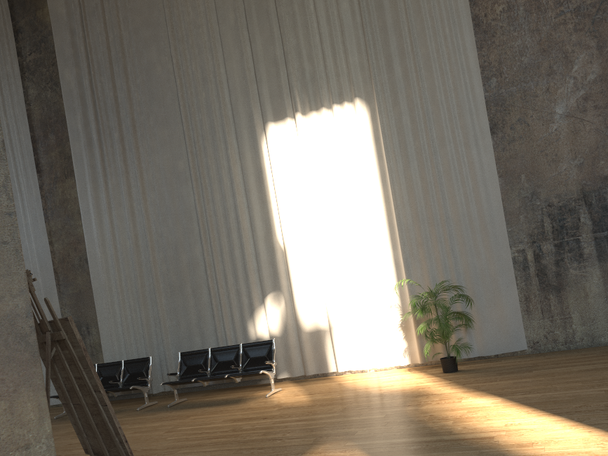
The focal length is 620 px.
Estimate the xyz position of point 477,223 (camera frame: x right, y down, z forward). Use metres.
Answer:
(2.65, -0.06, 9.47)

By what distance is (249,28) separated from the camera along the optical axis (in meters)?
11.0

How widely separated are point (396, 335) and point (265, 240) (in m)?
2.79

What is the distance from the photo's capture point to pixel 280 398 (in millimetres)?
8889

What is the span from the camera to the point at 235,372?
32.2 ft

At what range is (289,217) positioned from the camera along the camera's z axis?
10582 mm

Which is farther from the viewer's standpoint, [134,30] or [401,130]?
[134,30]

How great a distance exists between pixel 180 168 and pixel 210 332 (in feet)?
9.88

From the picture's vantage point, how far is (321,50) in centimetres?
1056

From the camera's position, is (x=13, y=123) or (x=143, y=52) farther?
(x=13, y=123)

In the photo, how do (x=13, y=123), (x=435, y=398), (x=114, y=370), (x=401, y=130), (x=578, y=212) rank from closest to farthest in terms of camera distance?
(x=435, y=398)
(x=578, y=212)
(x=401, y=130)
(x=114, y=370)
(x=13, y=123)

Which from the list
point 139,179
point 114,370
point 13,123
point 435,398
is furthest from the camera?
point 13,123

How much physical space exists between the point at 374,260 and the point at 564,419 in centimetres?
504

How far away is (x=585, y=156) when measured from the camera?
360 inches

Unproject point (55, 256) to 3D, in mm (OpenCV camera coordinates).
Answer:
(-5065, 583, 12559)

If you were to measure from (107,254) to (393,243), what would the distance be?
5.62 metres

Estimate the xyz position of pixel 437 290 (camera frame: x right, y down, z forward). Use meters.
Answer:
(1.92, 0.89, 8.81)

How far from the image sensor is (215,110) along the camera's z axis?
1117 centimetres

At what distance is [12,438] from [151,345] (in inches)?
343

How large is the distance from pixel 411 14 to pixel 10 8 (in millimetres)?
8352

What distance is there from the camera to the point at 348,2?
10390 millimetres

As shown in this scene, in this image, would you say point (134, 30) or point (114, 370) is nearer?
point (114, 370)

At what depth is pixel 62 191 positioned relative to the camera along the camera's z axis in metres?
12.5
